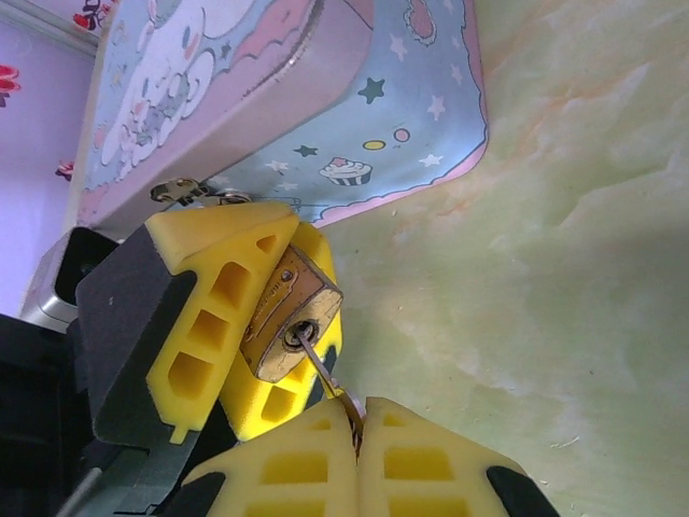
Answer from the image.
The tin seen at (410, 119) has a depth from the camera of 4.3 in.
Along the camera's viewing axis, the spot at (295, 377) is 4.8 in out.
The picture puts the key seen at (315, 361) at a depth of 4.1 in.
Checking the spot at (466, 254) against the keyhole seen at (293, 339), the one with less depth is the keyhole seen at (293, 339).
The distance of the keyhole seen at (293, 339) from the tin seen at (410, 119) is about 2.5 in.
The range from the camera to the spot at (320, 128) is 4.4 in.
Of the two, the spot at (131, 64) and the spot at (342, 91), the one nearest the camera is the spot at (342, 91).
